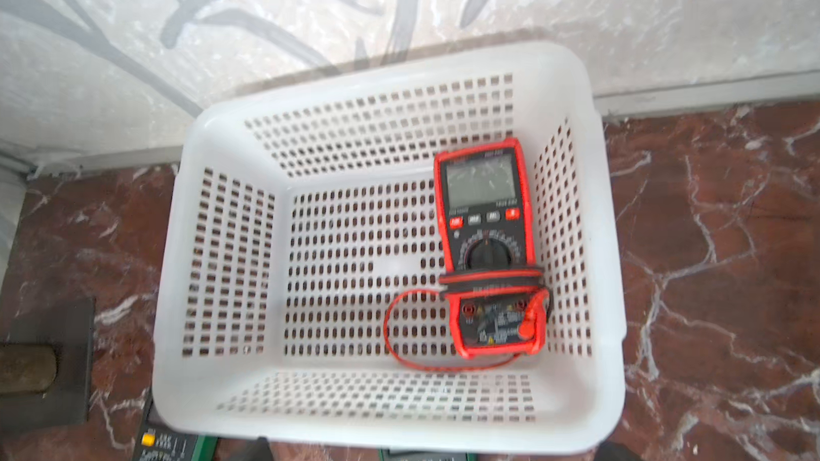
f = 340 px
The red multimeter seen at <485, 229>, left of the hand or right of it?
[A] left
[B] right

[B]

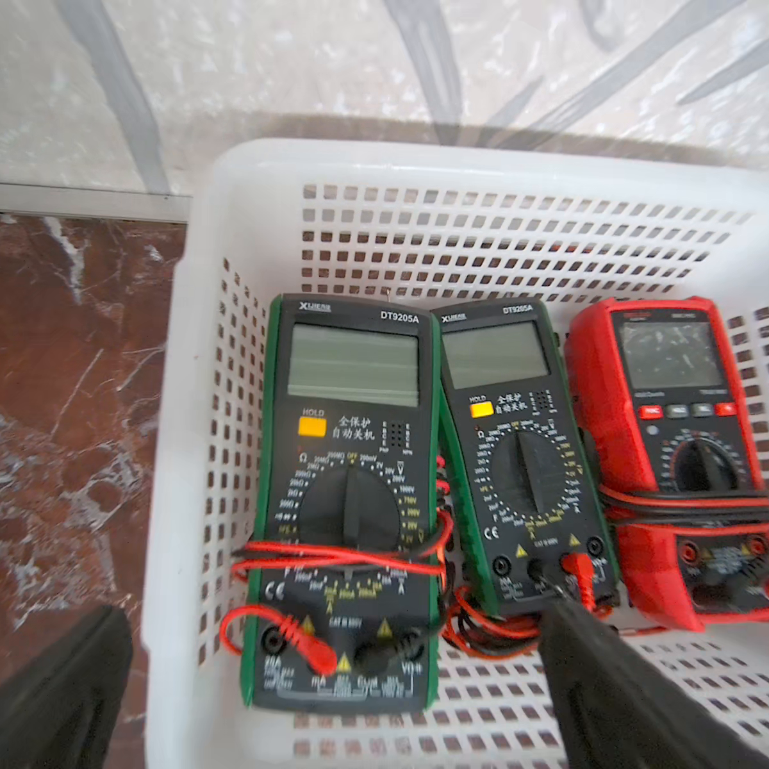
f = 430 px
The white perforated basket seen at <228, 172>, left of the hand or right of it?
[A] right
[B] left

[B]

